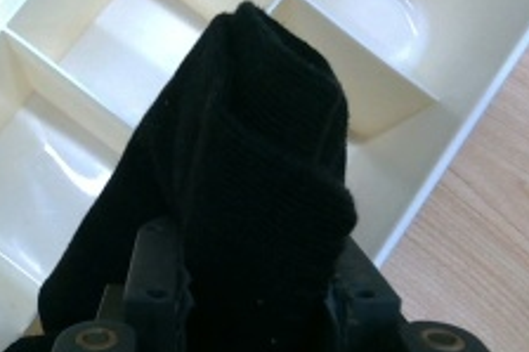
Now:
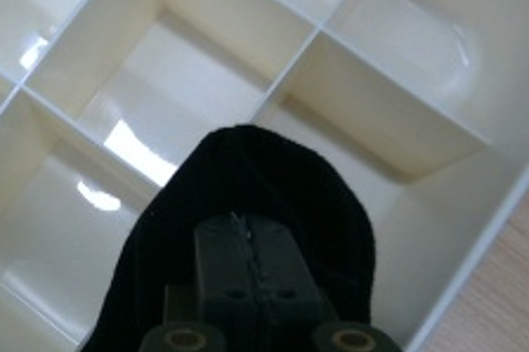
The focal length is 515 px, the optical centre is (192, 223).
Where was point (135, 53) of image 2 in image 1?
[108, 10]
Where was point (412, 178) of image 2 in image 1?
[367, 137]
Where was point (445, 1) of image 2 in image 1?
out of view
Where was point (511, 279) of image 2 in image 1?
[457, 227]
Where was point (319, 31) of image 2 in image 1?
out of view
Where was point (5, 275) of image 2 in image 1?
out of view
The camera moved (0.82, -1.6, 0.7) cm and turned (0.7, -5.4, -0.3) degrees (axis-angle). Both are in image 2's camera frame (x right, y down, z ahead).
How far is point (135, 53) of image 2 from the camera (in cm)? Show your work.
Same point in image 1: (108, 10)
Lens distortion: small
Without the rotation = (108, 10) rotated by (-0.7, 5.4, 0.3) degrees = (159, 19)
Disparity in y = 19 − 53 = -34 px
Pixels from centre = 19 − 223 = -204 px
Depth = (focal length × move down − pixels from centre × move ahead) / disparity = (515 × (-1.6) − (-204) × 0.7) / (-34) = (-824 − (-142.8)) / (-34) = -681.2 / (-34) = 20.0 cm
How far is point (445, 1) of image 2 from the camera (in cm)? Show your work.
Same point in image 1: out of view, so can't triangulate
Depth ≈ 19.0 cm
